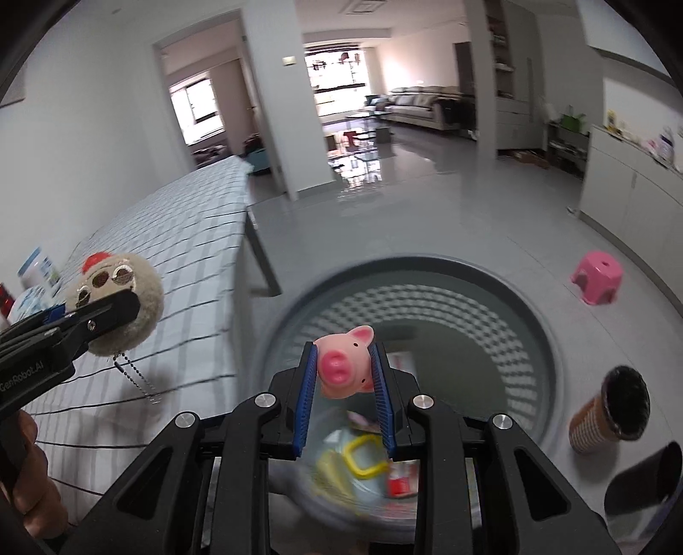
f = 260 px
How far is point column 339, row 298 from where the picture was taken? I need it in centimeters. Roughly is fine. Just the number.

28

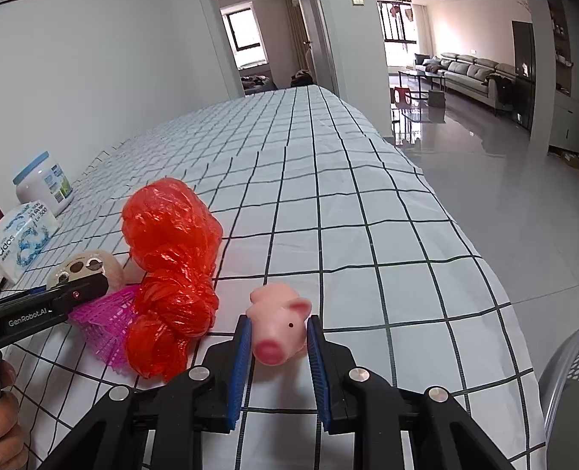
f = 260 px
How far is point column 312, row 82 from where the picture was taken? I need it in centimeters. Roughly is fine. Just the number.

325

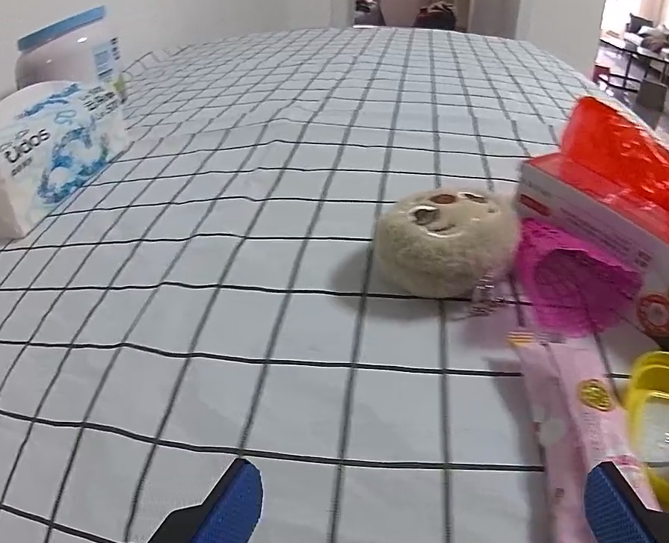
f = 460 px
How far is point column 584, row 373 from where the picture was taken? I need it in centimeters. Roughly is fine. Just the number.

15

